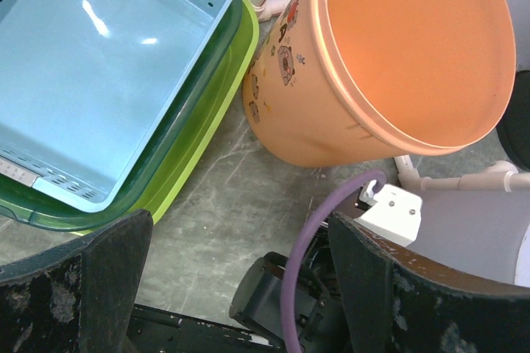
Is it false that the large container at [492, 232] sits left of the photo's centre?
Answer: Yes
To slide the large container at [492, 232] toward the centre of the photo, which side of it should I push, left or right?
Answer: Right
